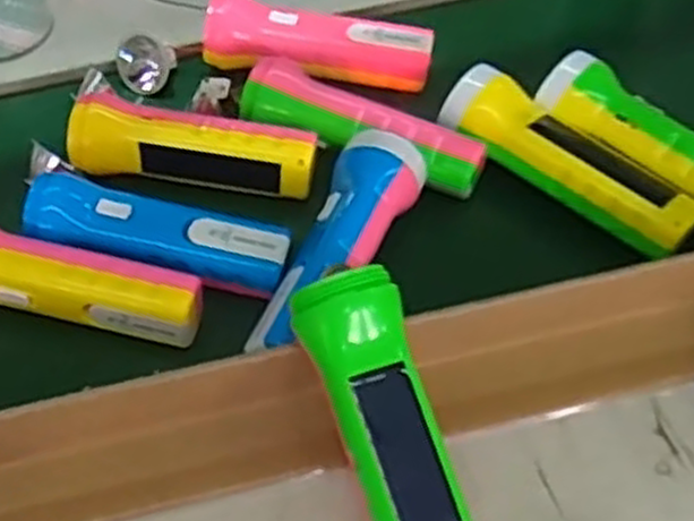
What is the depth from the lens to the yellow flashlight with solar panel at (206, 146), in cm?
55.9
